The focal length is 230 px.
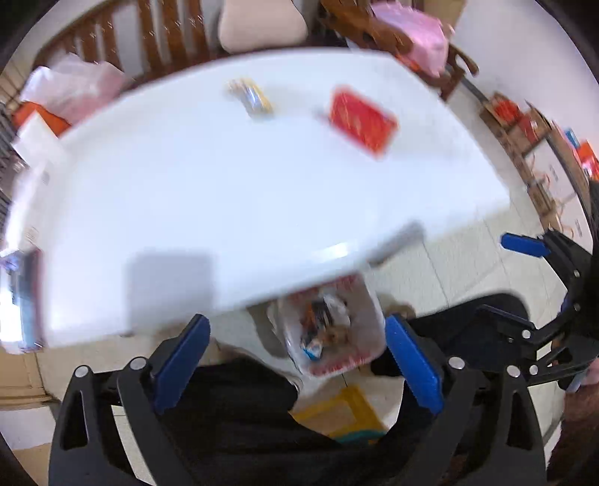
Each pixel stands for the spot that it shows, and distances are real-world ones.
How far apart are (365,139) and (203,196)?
8.35 inches

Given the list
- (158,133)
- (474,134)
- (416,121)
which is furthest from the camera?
(474,134)

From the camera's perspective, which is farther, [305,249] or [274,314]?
[274,314]

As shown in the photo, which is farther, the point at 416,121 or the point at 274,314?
the point at 274,314

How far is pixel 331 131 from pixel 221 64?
0.315 m

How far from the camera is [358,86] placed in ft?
1.078

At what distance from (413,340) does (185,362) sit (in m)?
0.096

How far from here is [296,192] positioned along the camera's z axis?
0.796 ft

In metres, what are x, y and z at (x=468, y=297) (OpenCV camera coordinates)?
(0.729, 0.192, 0.761)

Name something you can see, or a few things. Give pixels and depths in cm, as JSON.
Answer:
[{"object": "white table", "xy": [224, 194], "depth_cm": 23.6}, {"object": "red box", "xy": [361, 122], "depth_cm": 24.5}, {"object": "white-lined trash bin", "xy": [333, 329], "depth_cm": 59.7}, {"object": "small yellow packet", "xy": [251, 95], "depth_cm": 26.4}]

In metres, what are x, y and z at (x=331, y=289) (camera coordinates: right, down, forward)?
(0.095, 0.101, 0.617)

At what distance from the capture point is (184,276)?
0.207 m

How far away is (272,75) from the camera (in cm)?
32.6

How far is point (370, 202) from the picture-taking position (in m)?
0.245

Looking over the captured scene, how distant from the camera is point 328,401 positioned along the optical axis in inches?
23.44

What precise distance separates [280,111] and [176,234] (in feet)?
0.733

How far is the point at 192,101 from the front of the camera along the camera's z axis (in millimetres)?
294

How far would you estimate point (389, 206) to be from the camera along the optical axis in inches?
9.69
